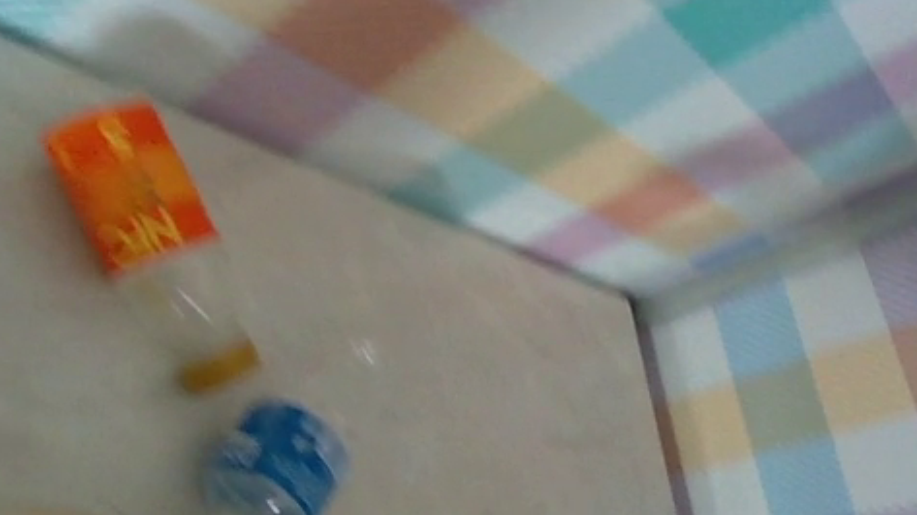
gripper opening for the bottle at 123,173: 5.6 cm
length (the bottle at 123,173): 14.8 cm
